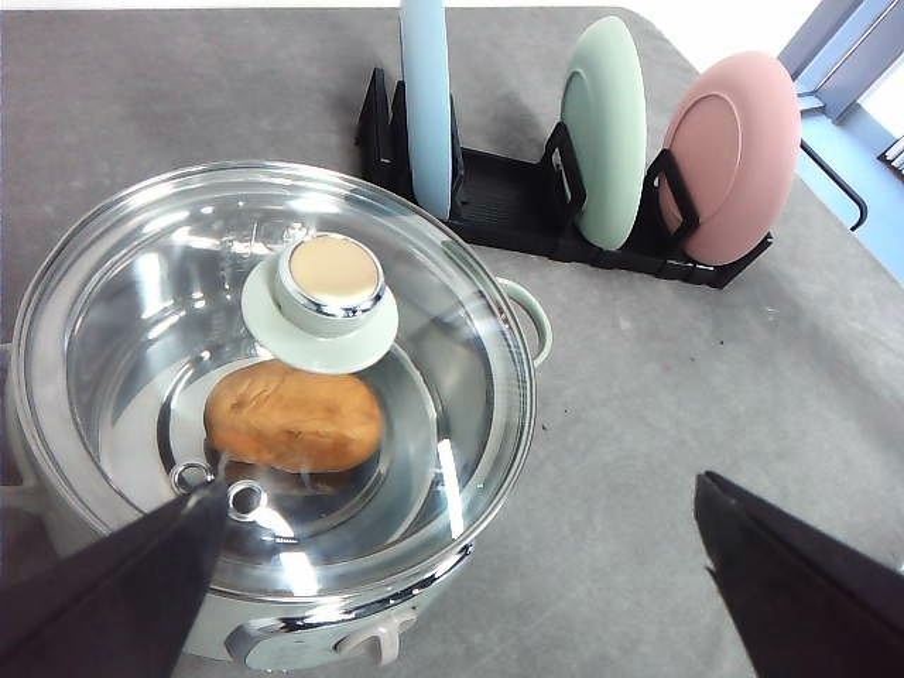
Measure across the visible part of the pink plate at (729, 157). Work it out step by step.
Actual size ≈ 19.4 cm
Edges: (712, 264), (747, 52)
Size in the image = √((747 − 712)² + (264 − 52)²) = 215 px
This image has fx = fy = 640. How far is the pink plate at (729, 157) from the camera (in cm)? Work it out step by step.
Distance from the camera = focal length × actual size ÷ size in the image = 640 × 19.4 ÷ 215 = 57.7 cm
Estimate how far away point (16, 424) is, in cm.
25.8
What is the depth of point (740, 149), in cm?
55.9
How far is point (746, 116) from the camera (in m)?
0.55
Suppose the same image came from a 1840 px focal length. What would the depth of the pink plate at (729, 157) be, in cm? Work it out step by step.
Distance from the camera = focal length × actual size ÷ size in the image = 1840 × 19.4 ÷ 215 = 166.0 cm
